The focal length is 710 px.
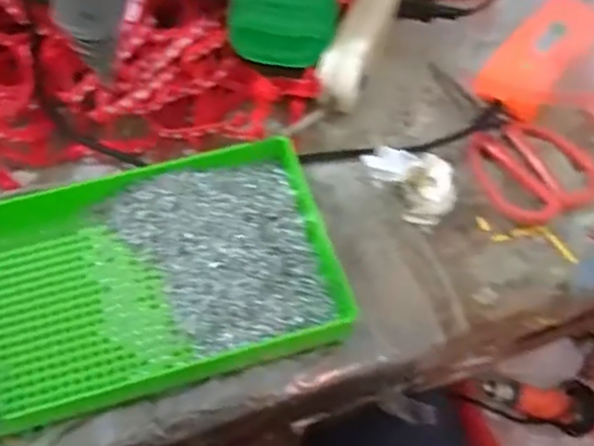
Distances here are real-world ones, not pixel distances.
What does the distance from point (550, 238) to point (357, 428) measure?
9.06 inches

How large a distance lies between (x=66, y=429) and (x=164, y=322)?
8.8 centimetres

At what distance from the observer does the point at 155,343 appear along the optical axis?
1.484ft

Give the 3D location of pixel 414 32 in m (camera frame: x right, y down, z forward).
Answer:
(0.099, -0.162, 0.606)

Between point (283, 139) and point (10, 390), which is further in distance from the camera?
point (283, 139)

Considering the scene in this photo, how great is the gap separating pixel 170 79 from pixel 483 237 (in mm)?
253

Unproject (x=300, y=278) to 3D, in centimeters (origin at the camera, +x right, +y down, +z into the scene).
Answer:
(0.2, 3.6, 46.6)

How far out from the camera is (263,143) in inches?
19.77

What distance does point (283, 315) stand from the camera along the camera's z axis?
1.465 feet

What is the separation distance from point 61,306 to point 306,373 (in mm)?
167

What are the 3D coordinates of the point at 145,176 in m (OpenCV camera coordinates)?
(-0.107, -0.033, 0.495)

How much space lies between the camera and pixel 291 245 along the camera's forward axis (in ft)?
1.592

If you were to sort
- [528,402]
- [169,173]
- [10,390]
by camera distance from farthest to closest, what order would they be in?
1. [528,402]
2. [169,173]
3. [10,390]

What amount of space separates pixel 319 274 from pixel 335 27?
196 mm

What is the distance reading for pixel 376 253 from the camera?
0.505 metres

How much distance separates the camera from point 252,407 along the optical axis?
45.5 centimetres

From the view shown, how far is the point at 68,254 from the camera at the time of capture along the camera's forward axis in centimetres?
48.0

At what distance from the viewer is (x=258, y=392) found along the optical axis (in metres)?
0.460

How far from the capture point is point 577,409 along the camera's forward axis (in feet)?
2.955

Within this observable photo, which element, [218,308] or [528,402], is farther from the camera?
[528,402]

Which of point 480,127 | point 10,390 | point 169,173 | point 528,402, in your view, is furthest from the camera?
point 528,402

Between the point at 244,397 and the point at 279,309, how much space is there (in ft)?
0.204
